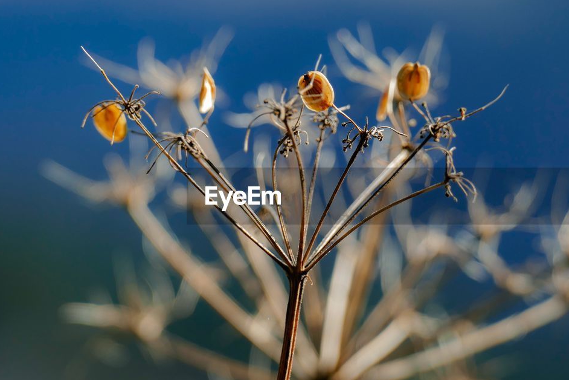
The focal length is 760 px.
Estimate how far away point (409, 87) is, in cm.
15.7
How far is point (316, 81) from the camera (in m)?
0.14
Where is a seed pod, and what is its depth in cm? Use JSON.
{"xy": [206, 92], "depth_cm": 14.9}
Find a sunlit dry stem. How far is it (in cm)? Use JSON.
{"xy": [284, 364], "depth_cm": 12.3}
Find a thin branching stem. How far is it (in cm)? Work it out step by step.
Location: (203, 192)
Edges: (131, 119), (285, 266)
Size in pixels = √((285 − 131)² + (266 − 119)²) = 213 px
True size ≈ 3.6 cm
Depth = focal length × true size ÷ size in pixels = 760 × 3.6 ÷ 213 = 12.8 cm
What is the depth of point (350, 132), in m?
0.14
